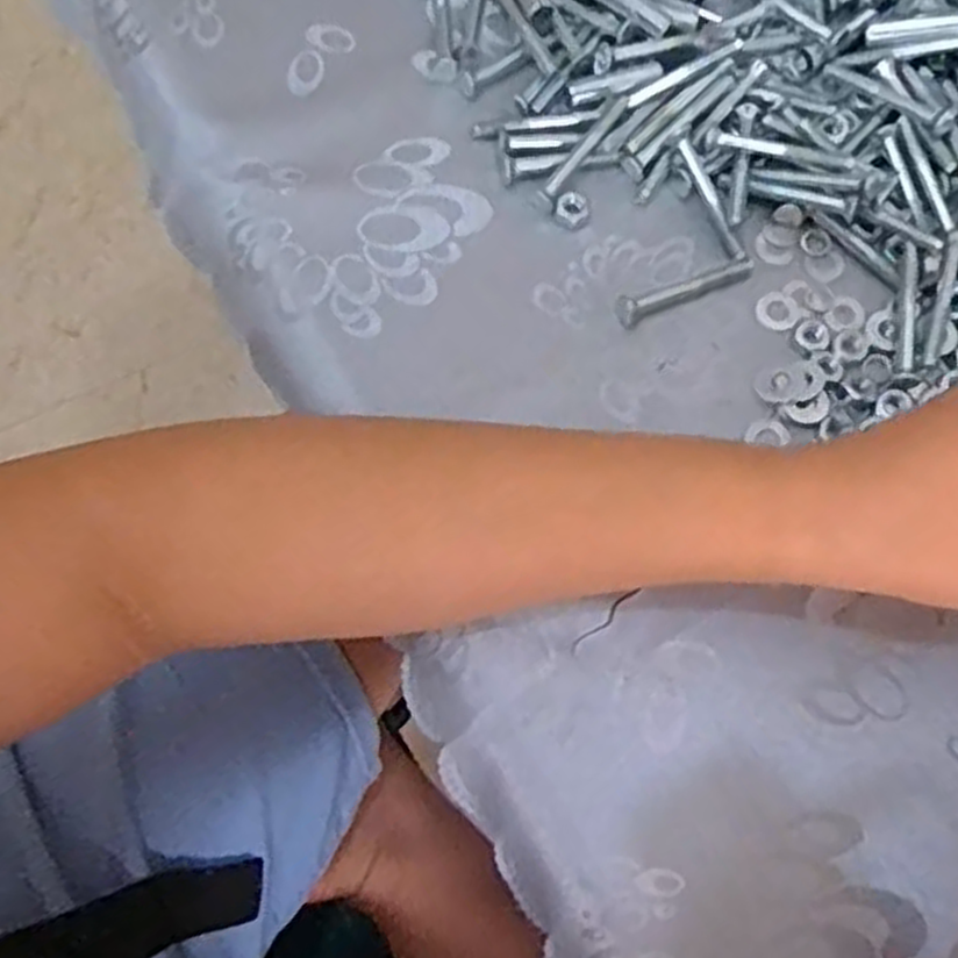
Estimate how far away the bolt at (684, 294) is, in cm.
35.9
